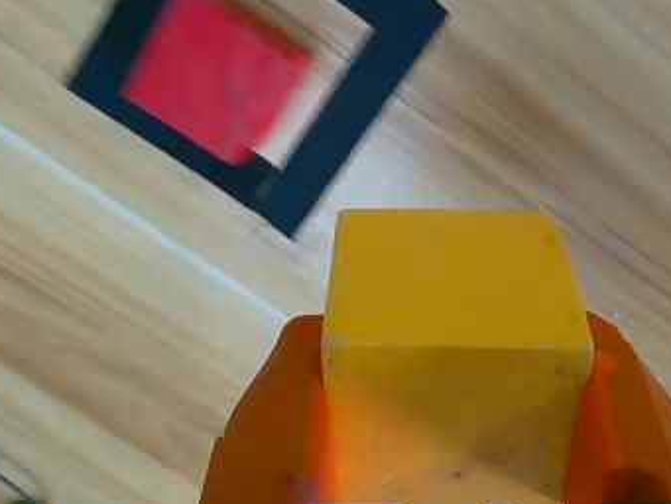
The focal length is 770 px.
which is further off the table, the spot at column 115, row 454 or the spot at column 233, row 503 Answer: the spot at column 233, row 503
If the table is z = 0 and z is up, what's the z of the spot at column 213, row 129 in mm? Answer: 25 mm
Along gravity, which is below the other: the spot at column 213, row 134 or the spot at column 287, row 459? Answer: the spot at column 213, row 134
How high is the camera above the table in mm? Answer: 287 mm
